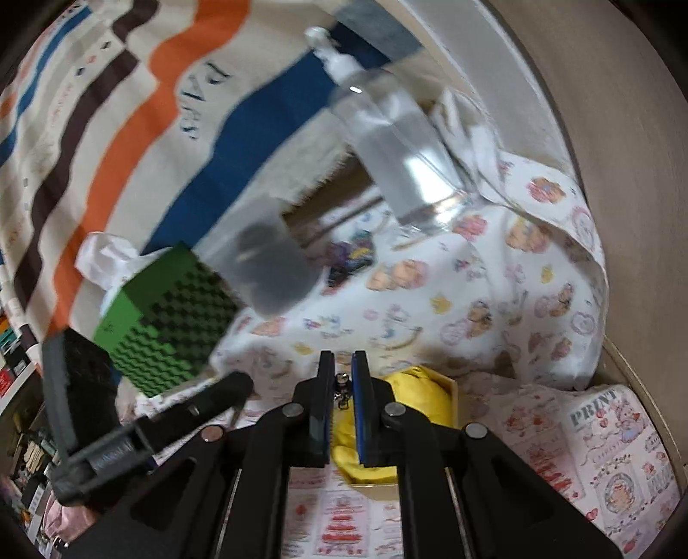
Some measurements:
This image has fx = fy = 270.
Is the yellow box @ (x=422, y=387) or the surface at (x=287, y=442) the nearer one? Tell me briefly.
The surface at (x=287, y=442) is the nearer one.
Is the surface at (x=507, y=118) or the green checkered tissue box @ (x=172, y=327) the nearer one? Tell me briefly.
The surface at (x=507, y=118) is the nearer one.
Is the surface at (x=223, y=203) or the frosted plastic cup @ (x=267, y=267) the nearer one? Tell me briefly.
The frosted plastic cup @ (x=267, y=267) is the nearer one.
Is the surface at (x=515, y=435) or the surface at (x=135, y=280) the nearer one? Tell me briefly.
The surface at (x=515, y=435) is the nearer one.
